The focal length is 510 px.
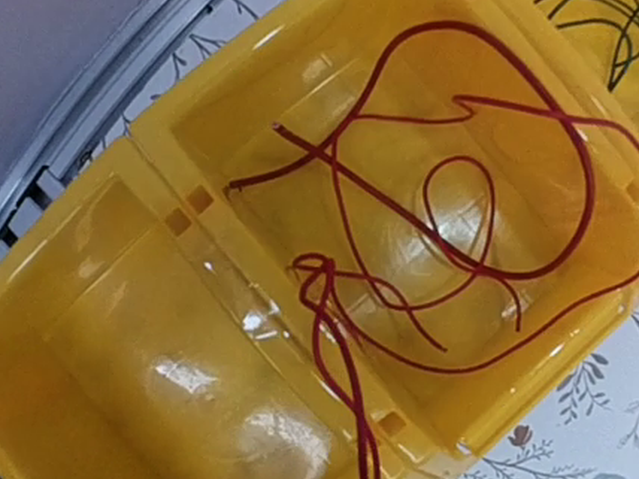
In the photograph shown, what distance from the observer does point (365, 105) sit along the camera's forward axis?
8.85 inches

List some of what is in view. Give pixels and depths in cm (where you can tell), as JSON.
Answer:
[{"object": "dark cable", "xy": [627, 32]}, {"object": "red cable", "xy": [472, 161]}, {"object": "yellow bin", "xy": [100, 351], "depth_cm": 22.5}]

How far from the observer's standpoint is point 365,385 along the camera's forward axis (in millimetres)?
146

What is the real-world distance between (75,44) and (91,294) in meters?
0.145

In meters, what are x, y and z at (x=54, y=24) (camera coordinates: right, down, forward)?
(-0.141, -0.114, 0.230)

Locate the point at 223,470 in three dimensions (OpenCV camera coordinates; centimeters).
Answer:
(-4.7, 11.0, 22.3)

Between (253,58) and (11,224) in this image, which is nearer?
(253,58)

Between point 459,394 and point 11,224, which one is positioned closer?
point 459,394

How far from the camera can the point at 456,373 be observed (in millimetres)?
219

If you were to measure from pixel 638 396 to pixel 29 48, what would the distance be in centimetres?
36.9

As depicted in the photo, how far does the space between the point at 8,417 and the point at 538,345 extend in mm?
210

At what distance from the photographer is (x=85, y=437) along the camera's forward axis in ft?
0.645

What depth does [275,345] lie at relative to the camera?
0.148 meters

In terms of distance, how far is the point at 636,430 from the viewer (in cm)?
22.3

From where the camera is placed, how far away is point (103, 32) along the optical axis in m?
0.269

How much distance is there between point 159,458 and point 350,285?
125 millimetres

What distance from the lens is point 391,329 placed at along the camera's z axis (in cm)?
22.2

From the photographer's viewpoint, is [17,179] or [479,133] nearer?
[479,133]
